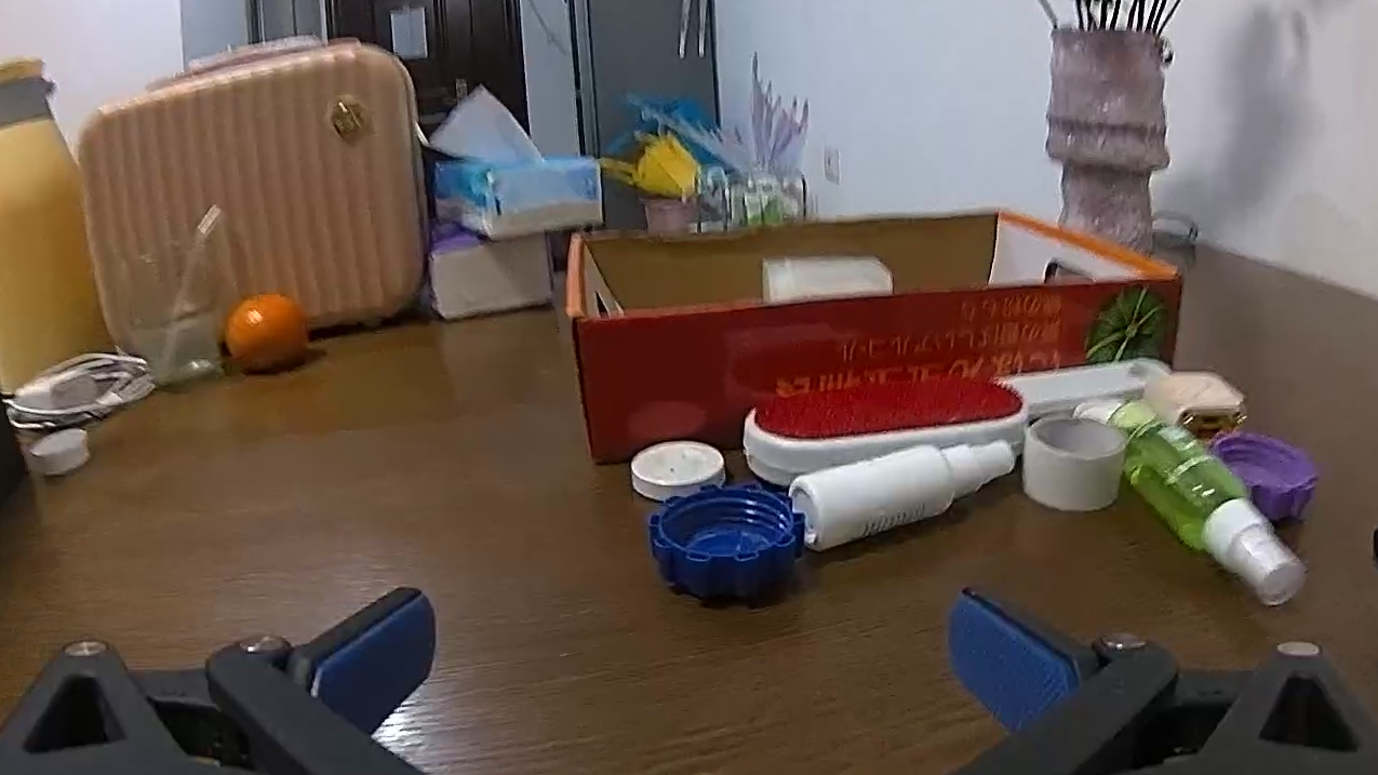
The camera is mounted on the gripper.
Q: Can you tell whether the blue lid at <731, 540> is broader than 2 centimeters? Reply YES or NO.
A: YES
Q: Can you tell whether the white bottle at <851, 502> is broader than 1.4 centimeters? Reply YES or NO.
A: YES
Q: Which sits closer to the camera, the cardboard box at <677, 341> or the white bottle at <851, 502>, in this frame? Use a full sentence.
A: Of the white bottle at <851, 502> and the cardboard box at <677, 341>, the one nearer the lens is the white bottle.
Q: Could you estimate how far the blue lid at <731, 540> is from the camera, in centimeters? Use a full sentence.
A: From the lens, the blue lid at <731, 540> is about 27.7 centimeters away.
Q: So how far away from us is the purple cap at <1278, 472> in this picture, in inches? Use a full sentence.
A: The distance between the lens and the purple cap at <1278, 472> is 10.6 inches.
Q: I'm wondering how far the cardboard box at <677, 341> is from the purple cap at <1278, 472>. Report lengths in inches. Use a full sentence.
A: The vector from the purple cap at <1278, 472> to the cardboard box at <677, 341> has a length of 10.4 inches.
